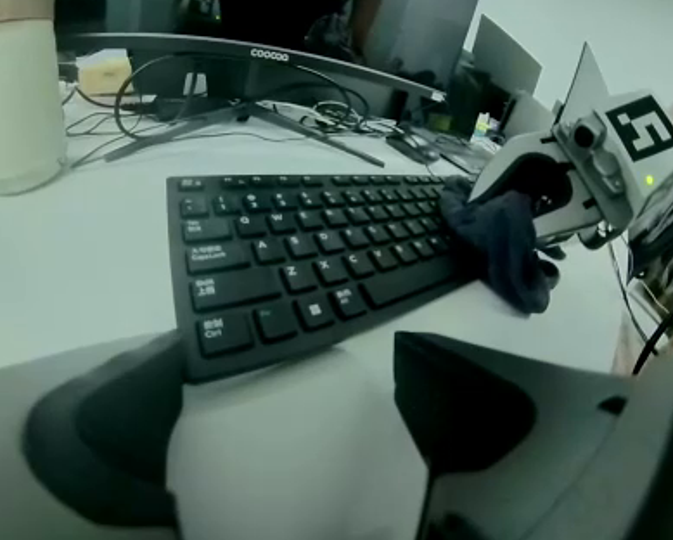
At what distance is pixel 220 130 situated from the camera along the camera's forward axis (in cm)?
27.6

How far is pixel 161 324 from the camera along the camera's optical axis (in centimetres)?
10.4

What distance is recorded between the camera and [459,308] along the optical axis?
17.4cm

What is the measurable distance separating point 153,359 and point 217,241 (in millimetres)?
79

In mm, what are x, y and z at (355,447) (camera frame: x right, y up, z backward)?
(9, -70, -99)

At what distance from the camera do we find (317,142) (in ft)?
1.102

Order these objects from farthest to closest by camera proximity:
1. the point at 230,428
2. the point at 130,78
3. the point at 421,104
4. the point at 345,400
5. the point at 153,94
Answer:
the point at 421,104, the point at 153,94, the point at 130,78, the point at 345,400, the point at 230,428

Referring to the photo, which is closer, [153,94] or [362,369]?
[362,369]

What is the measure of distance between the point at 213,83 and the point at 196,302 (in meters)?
0.402

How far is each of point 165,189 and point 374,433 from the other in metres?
0.206

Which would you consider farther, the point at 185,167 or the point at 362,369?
the point at 185,167

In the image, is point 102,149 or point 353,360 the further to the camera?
point 102,149

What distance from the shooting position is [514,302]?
7.69 inches

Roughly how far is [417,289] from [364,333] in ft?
0.147

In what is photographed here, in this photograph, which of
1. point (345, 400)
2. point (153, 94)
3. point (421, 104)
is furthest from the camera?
point (421, 104)

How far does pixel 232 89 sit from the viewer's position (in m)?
0.324

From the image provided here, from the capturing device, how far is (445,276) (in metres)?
0.178

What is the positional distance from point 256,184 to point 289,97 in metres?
0.373

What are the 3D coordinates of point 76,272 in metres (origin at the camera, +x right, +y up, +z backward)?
(-0.135, -0.009, -0.100)

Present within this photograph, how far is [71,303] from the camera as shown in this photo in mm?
89

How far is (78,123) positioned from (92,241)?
0.829 ft

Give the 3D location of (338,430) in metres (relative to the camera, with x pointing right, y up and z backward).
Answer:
(0.002, -0.064, -0.102)

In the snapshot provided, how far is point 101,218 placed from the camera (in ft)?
0.418
